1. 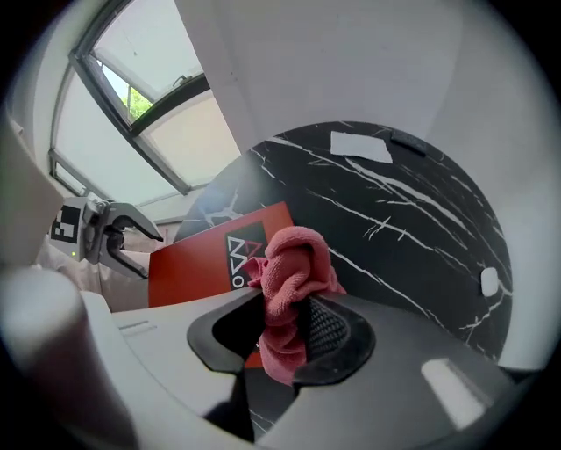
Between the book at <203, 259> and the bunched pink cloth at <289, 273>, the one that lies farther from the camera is the book.
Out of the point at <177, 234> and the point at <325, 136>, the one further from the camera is the point at <325, 136>.
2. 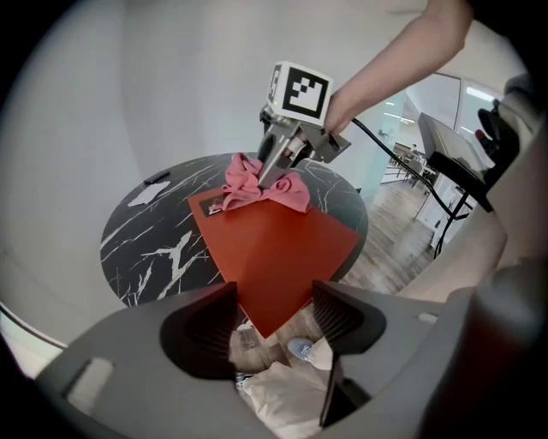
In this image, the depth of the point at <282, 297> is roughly 10.4 centimetres.
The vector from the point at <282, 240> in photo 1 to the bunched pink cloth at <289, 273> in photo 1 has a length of 2.3 centimetres.
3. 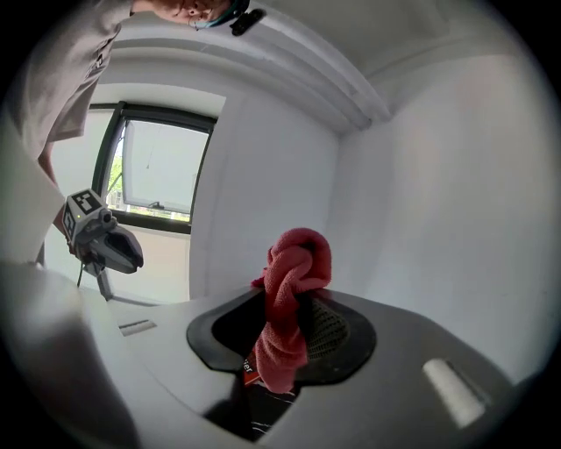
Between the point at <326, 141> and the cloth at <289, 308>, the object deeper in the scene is the point at <326, 141>.
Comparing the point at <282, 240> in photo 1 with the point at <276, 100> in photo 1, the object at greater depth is the point at <276, 100> in photo 1.
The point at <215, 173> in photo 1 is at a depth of 115.6 centimetres.
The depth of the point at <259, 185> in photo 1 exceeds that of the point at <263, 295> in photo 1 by 14.9 centimetres.
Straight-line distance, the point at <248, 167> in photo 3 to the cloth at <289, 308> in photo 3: 81.5 centimetres.
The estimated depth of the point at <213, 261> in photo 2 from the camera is 16.2 centimetres.
